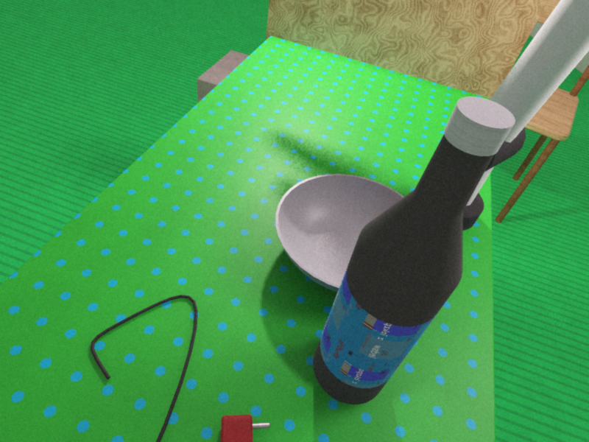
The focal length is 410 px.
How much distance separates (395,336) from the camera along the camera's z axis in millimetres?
301

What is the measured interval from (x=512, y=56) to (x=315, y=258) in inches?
25.97

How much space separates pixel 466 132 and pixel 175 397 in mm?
332

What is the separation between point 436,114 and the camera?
0.824 metres

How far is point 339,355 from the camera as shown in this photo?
351 millimetres

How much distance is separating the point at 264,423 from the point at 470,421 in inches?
8.05

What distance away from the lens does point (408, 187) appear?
0.646 m

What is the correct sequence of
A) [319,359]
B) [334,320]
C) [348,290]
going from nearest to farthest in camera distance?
1. [348,290]
2. [334,320]
3. [319,359]

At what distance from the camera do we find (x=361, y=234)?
294 millimetres

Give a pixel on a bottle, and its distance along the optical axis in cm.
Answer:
[407, 261], 25.8 cm

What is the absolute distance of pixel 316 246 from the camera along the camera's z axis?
52.8 cm

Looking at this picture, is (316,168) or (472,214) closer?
(472,214)

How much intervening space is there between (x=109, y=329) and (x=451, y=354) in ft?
1.196

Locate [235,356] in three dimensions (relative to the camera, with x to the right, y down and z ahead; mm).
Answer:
(-60, 137, 415)

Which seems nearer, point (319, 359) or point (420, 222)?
point (420, 222)

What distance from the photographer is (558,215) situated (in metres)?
1.876

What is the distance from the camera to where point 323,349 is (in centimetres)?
37.9

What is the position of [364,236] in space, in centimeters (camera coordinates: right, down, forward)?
(4.9, 1.1, 28.8)
